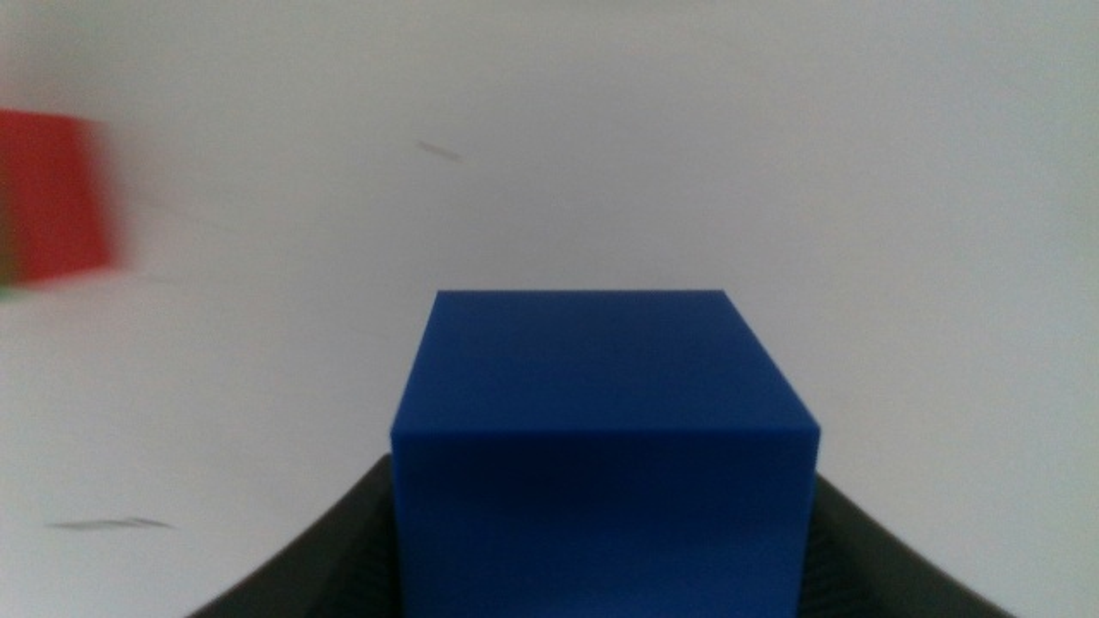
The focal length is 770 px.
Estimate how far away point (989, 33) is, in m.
0.251
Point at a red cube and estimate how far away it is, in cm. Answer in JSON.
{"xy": [50, 194], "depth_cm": 24.1}
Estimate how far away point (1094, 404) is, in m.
0.270
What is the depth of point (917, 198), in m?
0.259
